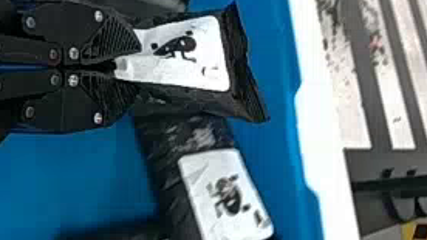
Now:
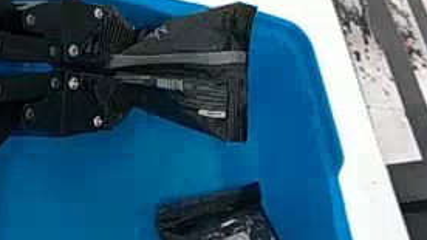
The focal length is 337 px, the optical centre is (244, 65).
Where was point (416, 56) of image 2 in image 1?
[379, 53]
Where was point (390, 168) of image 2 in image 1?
[341, 151]
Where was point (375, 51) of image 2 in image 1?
[341, 42]
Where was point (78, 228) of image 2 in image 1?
hidden
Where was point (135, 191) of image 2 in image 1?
hidden
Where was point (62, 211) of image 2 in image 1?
hidden
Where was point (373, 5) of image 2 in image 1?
out of view
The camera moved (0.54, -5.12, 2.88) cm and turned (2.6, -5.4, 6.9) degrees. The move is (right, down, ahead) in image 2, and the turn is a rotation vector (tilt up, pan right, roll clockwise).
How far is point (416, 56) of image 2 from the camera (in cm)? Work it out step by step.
Match in image 1: (379, 53)
Lens distortion: small
Without the rotation = (379, 53) rotated by (-2.6, 5.4, -6.9) degrees = (415, 49)
Shift in y = 49 - 56 = -7 px, too small to triangulate
Depth by eye ≈ 252.1 cm
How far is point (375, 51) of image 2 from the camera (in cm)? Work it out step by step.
Match in image 1: (341, 42)
Lens distortion: small
Without the rotation = (341, 42) rotated by (-2.6, 5.4, -6.9) degrees = (373, 43)
Shift in y = 43 - 51 = -8 px, too small to triangulate
Depth by eye ≈ 215.8 cm
